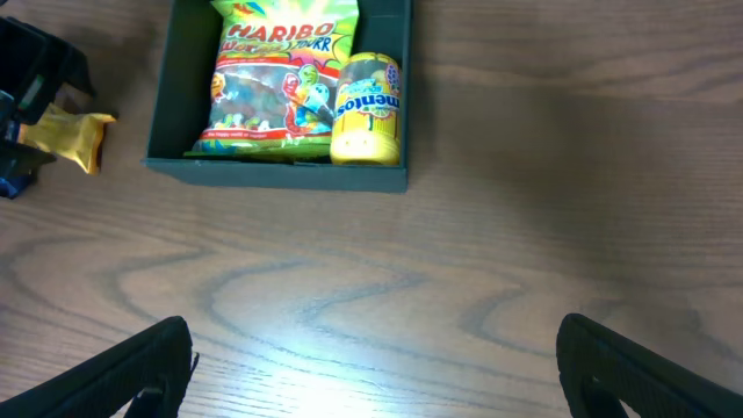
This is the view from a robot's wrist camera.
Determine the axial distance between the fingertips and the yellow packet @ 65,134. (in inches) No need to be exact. 11 in in the pointing direction.
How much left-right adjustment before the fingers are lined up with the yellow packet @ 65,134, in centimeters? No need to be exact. Roughly 28 cm to the left for the yellow packet @ 65,134.
